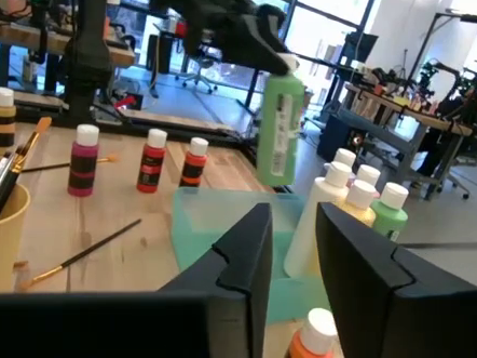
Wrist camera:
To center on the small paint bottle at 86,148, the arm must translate left.
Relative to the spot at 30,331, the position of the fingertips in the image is higher.
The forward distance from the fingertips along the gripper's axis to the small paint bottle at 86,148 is 34.9cm.
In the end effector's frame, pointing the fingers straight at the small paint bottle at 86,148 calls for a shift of 25.5cm left and 9.6cm down.
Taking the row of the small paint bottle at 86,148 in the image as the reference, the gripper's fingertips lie below it.
